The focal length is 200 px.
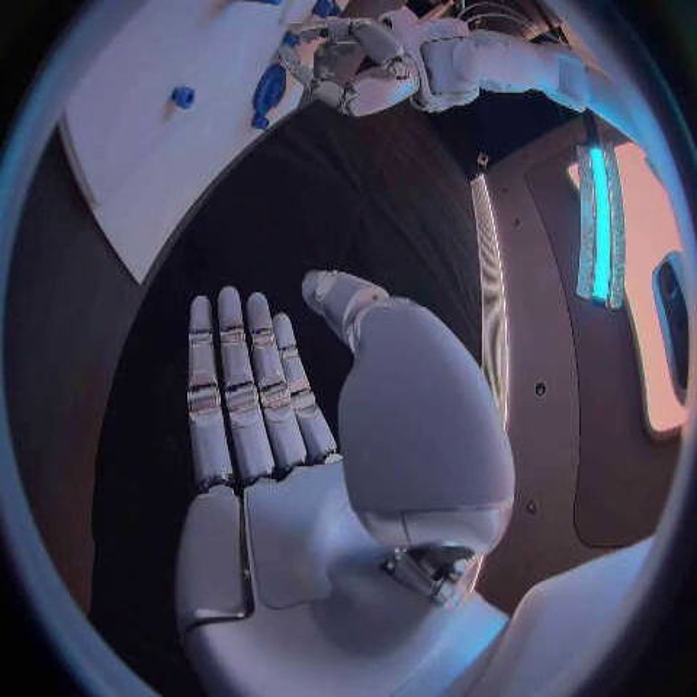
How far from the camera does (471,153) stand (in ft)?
5.598

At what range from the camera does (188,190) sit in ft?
0.483

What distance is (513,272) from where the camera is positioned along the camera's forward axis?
1.496 m

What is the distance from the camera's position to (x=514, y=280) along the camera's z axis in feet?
4.834

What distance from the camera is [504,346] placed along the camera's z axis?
1.489 meters
